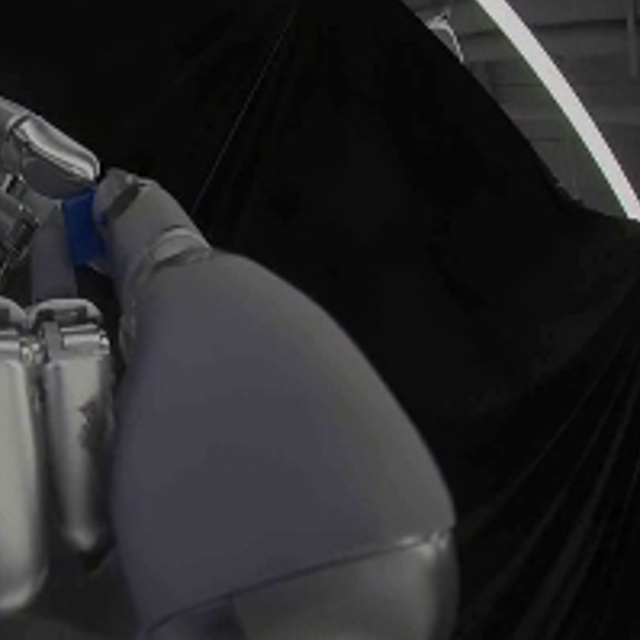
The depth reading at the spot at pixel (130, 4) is 0.67 metres.
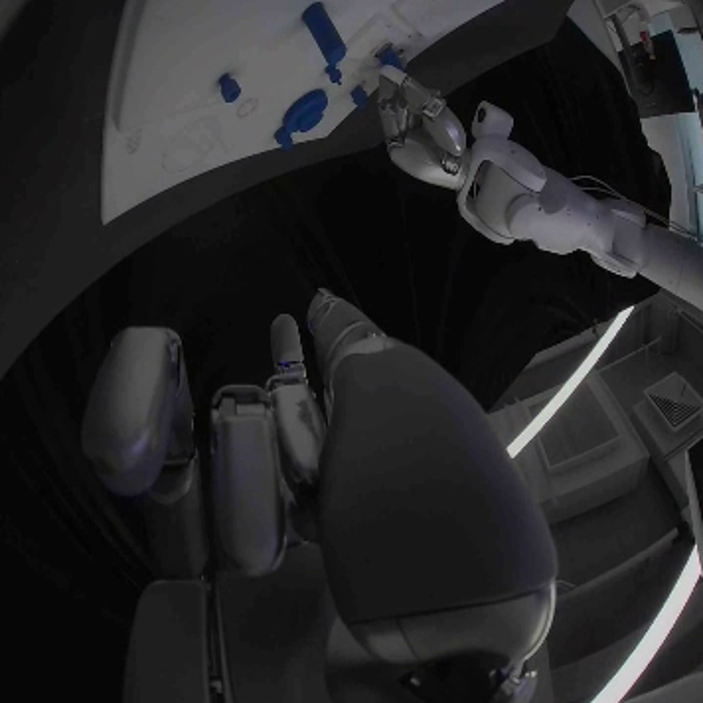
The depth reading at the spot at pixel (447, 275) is 0.86 metres.
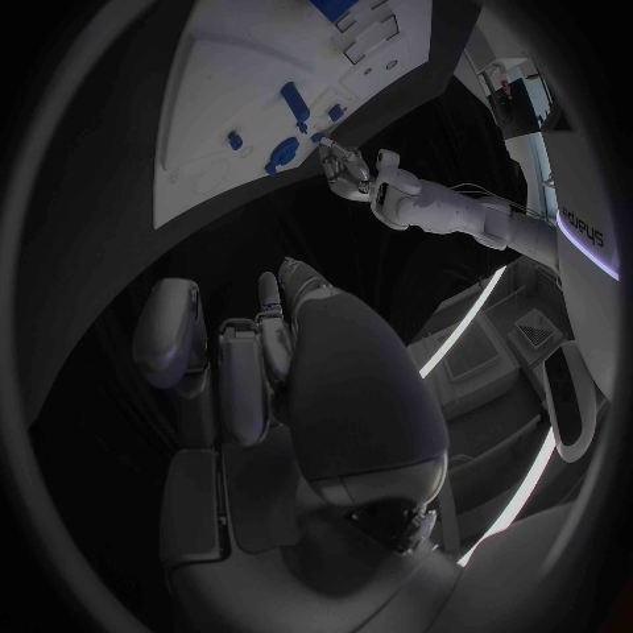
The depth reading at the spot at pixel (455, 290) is 1.15 metres.
